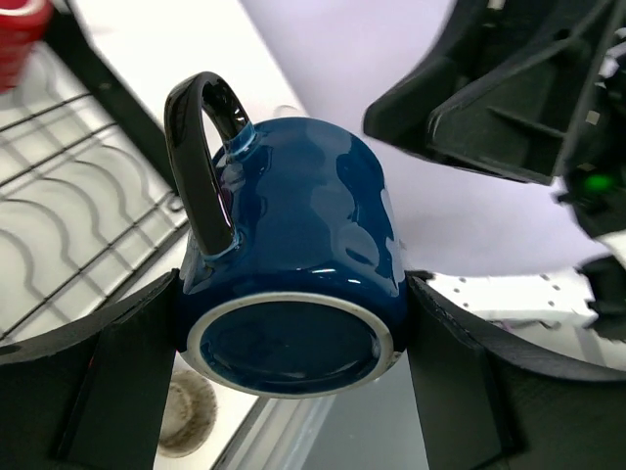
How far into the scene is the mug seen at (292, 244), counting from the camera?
110 millimeters

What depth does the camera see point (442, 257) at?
825 millimeters

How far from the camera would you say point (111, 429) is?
90 millimeters

